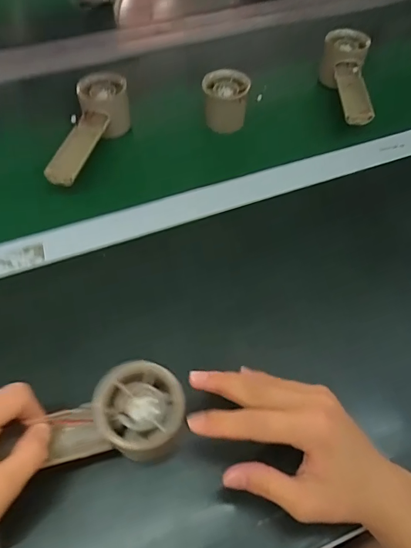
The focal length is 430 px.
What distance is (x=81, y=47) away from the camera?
2.148ft

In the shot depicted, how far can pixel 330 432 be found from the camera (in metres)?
0.26

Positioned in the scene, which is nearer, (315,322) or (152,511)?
(152,511)

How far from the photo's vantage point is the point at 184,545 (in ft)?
0.95

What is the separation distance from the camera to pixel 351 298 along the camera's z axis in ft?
1.38

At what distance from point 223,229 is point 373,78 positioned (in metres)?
0.51

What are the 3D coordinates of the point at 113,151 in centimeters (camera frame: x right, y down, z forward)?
(-15.0, -20.1, 70.7)

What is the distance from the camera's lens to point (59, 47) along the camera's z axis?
0.65m

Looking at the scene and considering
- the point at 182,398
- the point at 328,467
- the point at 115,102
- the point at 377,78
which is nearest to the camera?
the point at 328,467

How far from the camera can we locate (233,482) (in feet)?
0.88

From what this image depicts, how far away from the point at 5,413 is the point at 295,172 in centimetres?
37.6

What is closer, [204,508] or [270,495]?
[270,495]

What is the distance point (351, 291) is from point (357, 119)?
0.749 feet

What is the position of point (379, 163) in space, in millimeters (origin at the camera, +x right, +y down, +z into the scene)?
(200, -127, 495)

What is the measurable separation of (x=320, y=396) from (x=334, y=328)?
0.526ft

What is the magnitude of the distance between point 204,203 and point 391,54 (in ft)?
1.68

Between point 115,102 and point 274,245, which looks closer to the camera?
point 274,245

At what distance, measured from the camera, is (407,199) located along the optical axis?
18.77 inches

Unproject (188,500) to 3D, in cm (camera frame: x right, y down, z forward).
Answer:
(-1.2, 15.8, 30.1)

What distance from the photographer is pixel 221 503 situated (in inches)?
11.87

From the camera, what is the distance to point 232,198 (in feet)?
1.51

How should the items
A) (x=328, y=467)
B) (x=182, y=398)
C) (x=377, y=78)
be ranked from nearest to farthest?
(x=328, y=467) → (x=182, y=398) → (x=377, y=78)

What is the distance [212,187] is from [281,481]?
0.32 metres
